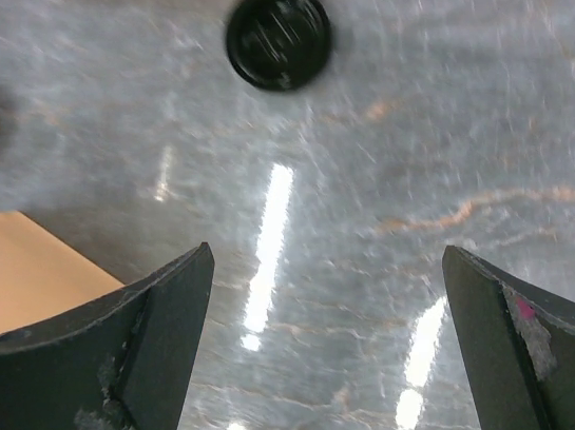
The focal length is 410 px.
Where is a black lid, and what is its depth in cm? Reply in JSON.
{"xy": [279, 32], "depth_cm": 35.6}
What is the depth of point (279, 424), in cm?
39.6
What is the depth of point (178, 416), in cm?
11.9
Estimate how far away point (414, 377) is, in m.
0.359
